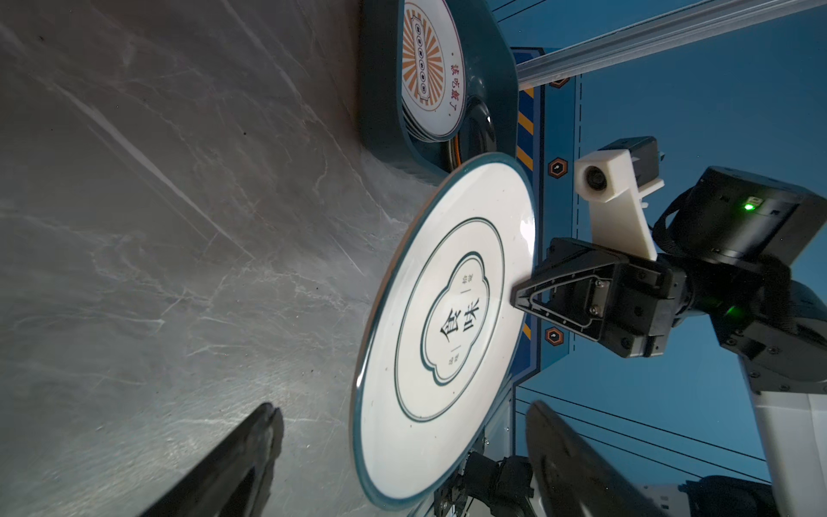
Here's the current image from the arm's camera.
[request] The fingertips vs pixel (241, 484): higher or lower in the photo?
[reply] Higher
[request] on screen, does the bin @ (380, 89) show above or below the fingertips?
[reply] Above
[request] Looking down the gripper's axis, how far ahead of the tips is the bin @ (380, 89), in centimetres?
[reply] 25.1 centimetres
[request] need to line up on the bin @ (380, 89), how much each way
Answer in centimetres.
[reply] Left: 1.8 centimetres and up: 9.4 centimetres
